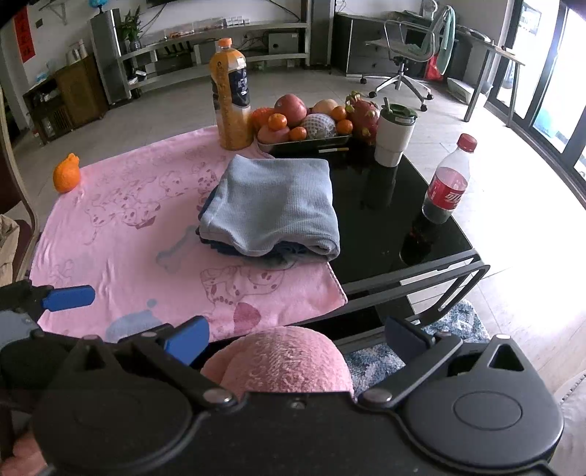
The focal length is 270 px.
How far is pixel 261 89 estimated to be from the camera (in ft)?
5.932

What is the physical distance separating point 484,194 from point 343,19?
5.914 ft

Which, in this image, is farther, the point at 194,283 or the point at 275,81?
the point at 275,81

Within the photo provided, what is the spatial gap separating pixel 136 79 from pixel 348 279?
8.228 ft

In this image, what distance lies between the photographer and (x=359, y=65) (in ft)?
6.281

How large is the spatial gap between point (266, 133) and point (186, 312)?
442 mm

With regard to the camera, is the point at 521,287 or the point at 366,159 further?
the point at 521,287

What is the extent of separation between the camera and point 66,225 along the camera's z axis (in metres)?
0.510

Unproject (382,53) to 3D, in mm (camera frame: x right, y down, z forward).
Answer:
(725, -1728, 1830)

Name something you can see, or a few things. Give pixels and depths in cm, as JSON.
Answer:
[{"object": "juice bottle", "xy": [230, 98], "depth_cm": 53.9}, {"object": "pink towel", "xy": [121, 234], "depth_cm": 49.2}, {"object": "cola bottle", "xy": [448, 182], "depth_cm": 37.3}]

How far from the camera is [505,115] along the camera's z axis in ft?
5.814

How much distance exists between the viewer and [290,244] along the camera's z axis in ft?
1.429

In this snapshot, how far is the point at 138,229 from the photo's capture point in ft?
1.645

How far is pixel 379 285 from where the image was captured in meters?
0.443

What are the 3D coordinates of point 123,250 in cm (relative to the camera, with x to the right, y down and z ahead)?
(-35.0, -0.4, 46.7)

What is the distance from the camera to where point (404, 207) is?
0.552m

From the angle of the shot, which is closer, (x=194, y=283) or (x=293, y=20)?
(x=194, y=283)

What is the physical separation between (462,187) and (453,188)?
16 millimetres
